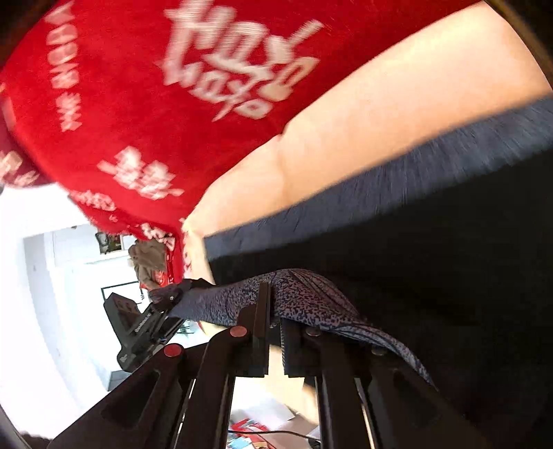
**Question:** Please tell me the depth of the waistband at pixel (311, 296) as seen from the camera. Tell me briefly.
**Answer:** 0.101 meters or so.

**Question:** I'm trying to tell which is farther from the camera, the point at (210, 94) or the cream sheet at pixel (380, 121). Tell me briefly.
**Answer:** That's the point at (210, 94).

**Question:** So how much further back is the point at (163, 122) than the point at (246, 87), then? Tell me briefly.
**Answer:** It's 0.052 meters farther away.

